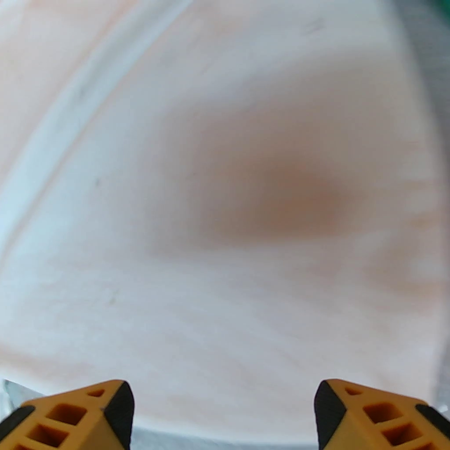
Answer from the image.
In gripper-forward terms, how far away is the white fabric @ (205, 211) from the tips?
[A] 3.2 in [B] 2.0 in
[A] 3.2 in
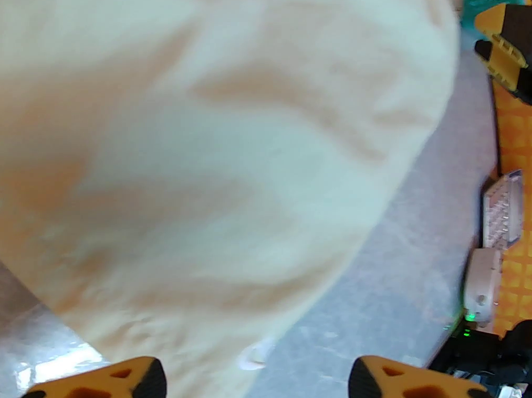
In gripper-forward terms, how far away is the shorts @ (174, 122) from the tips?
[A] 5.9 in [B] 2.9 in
[B] 2.9 in
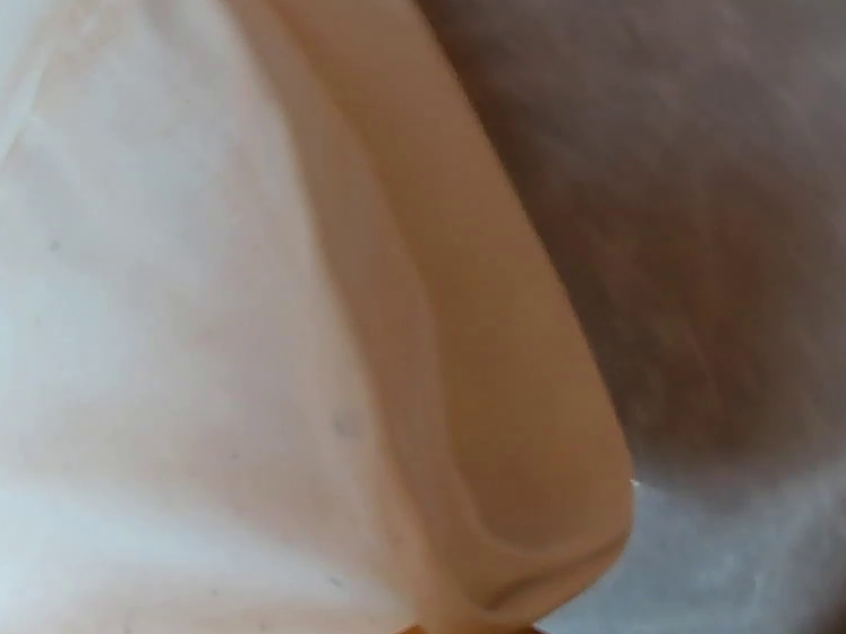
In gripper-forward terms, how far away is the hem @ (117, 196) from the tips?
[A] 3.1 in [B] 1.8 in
[B] 1.8 in
